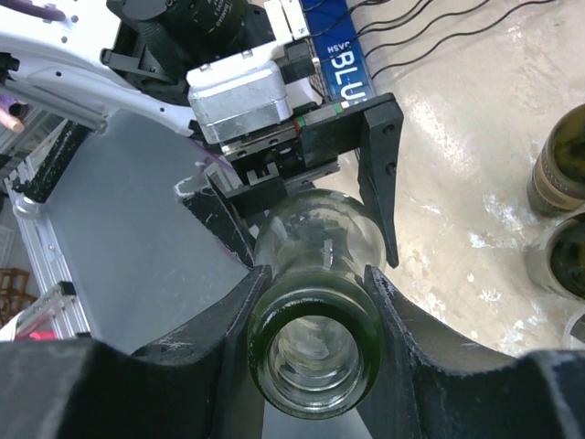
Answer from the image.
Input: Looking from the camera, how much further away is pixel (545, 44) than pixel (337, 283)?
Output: 375 mm
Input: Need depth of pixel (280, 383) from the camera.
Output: 107 mm
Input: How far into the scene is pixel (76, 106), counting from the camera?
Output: 756 mm
